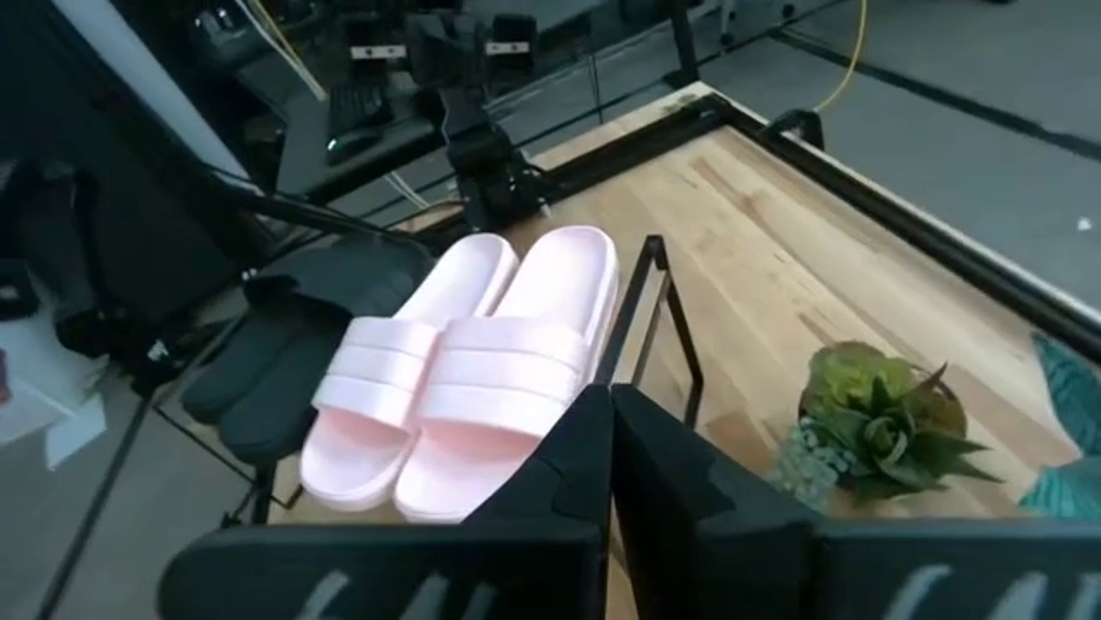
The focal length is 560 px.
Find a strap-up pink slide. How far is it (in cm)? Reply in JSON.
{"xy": [356, 448], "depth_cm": 37.9}
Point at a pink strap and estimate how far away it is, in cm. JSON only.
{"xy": [510, 362], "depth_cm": 33.4}
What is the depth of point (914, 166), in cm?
203.4
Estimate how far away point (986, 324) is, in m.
0.477
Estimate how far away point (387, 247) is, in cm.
55.4
